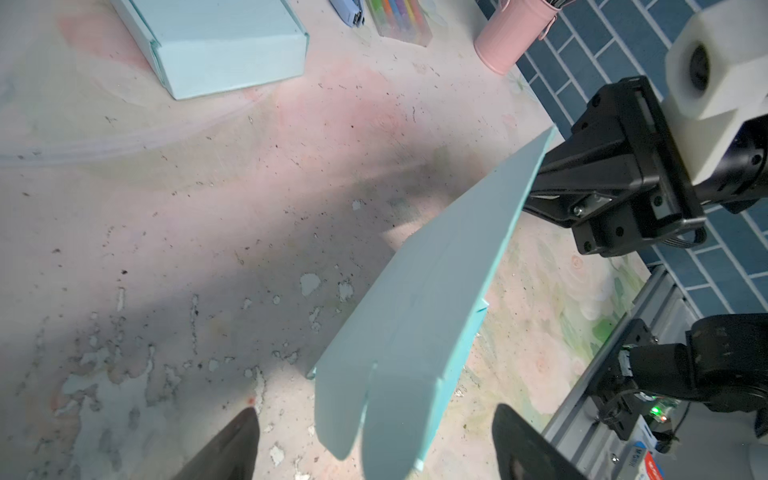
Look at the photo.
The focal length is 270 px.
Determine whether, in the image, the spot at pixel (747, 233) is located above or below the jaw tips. above
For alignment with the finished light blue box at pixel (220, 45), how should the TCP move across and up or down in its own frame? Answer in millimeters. left 139 and up 144
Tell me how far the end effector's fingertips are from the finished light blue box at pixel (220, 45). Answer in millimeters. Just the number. 320
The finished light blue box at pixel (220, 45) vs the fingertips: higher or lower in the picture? higher
